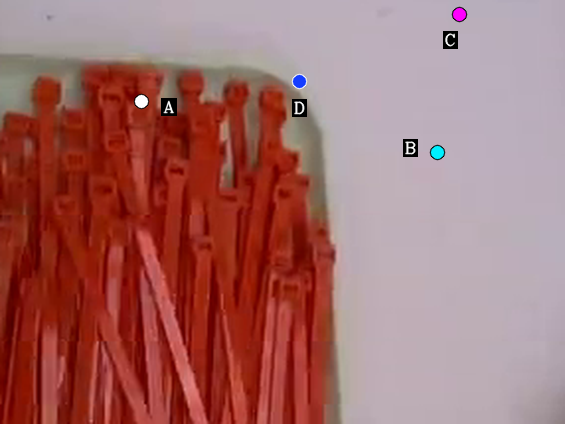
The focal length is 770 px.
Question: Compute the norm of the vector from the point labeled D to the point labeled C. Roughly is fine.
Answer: About 9 centimeters apart.

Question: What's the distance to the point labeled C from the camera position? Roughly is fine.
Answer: I'd say 38 centimeters.

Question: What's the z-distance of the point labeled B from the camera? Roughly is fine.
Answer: Maybe 36 centimeters.

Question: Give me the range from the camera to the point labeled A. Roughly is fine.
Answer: Close to 28 centimeters.

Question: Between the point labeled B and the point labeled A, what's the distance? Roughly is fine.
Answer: Approximately 14 centimeters.

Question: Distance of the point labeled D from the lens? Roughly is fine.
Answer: The depth is 33 centimeters.

